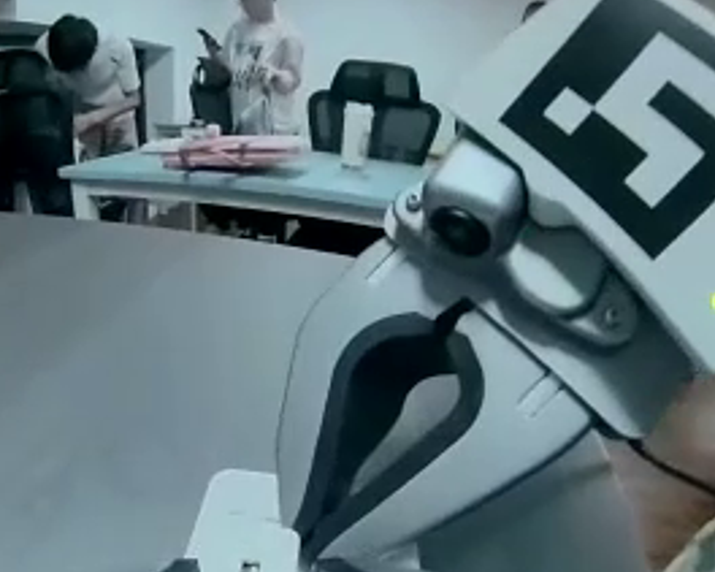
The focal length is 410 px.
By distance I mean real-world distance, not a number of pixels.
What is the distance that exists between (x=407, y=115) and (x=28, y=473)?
161.3cm

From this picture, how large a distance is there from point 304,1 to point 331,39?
0.401m

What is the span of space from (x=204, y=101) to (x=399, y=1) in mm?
2347

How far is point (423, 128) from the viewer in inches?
61.59

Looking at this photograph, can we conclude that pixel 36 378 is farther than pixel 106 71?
No

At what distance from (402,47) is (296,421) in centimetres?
386.0

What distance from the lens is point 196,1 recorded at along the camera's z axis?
2.939m

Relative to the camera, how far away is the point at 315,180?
0.971 metres

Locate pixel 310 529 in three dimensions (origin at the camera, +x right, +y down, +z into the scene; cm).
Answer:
(-1.3, 8.1, 12.2)

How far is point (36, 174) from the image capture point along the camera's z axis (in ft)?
3.853

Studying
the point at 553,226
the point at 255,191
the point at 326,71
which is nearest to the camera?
the point at 553,226

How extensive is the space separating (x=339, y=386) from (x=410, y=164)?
1550mm

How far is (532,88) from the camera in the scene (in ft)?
0.347

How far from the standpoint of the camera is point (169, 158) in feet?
2.956

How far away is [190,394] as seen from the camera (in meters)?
0.225

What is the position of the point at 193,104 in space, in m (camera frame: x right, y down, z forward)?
(-0.716, -0.876, 1.775)

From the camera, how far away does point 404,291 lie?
0.135 metres

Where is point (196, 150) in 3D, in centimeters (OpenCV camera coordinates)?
(-34.9, -32.0, 87.7)

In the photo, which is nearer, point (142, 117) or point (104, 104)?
point (104, 104)

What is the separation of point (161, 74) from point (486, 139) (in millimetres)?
3512

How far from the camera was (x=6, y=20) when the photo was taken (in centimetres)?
126.2

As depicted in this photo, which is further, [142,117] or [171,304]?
[142,117]

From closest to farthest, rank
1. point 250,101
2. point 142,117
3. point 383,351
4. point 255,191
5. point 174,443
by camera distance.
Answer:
point 383,351 < point 174,443 < point 255,191 < point 250,101 < point 142,117
